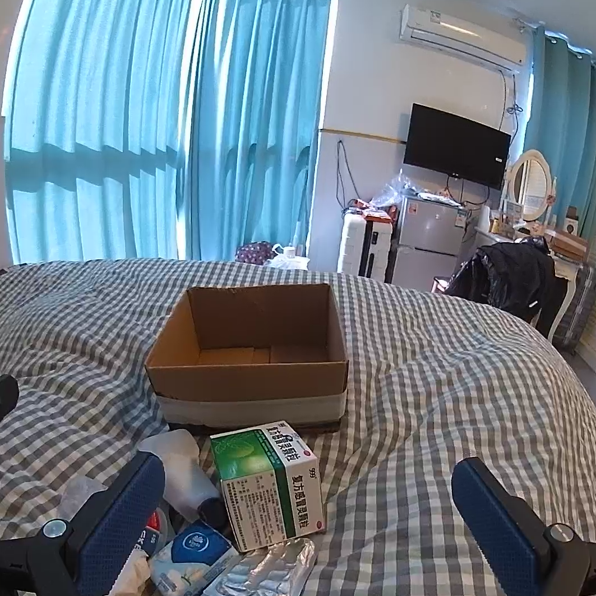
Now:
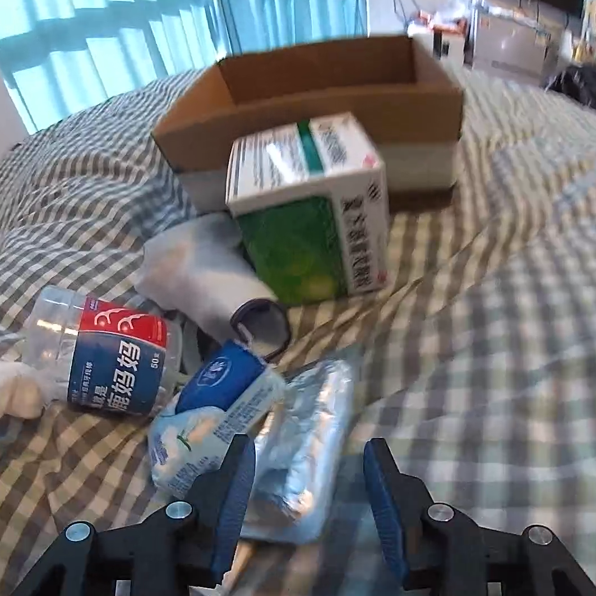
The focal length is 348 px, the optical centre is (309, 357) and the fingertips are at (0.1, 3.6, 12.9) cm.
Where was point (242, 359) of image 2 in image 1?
[214, 538]
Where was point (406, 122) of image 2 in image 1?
[312, 383]
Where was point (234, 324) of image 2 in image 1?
[199, 511]
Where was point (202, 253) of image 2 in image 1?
[177, 462]
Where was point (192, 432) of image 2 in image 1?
[191, 576]
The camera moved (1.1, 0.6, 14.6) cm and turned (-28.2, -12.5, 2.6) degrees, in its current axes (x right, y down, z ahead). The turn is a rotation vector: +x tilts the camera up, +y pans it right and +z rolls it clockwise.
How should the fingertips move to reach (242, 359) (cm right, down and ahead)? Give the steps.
Match in image 1: (214, 538)
Lens distortion: too large to triangulate
Estimated depth ≈ 16.0 cm
Right of the camera = (x - centre x) × depth / focal length = (242 - 309) × 16.0 / 348 = -3.1 cm
Down from the camera = (y - centre y) × depth / focal length = (359 - 357) × 16.0 / 348 = 0.1 cm
From the fingertips = (right, down, depth) - fingertips = (-3.1, 0.1, 16.0) - (0.1, 3.6, 12.9) = (-3.2, -3.5, 3.1) cm
If I closed now, would that point be between the fingertips? no
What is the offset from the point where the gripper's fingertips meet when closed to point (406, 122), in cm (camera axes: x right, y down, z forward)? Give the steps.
Match in image 1: (312, 383)
Lens distortion: too large to triangulate
Estimated depth ≈ 18.4 cm
Right of the camera ≈ 6.4 cm
Down from the camera ≈ -15.5 cm
From the fingertips = (right, down, depth) - fingertips = (6.4, -15.5, 18.4) - (0.1, 3.6, 12.9) = (6.3, -19.1, 5.5) cm
If I closed now, would that point be between the fingertips? no
